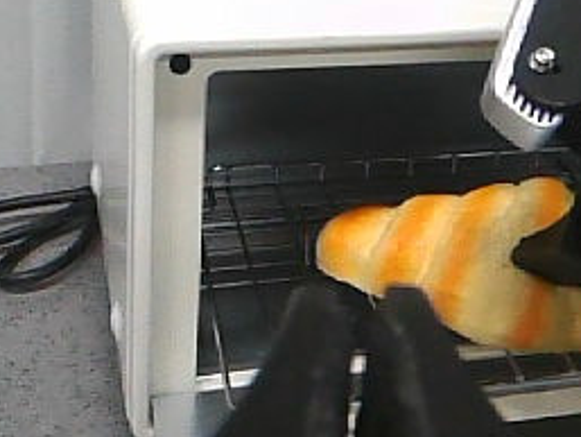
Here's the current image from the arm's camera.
The distance from the camera to point column 111, row 367 comes out to 54 centimeters.
The estimated distance from point column 387, row 358 to point column 111, row 367 is 46 centimeters.
By my estimate, point column 387, row 358 is 10 centimeters from the camera.
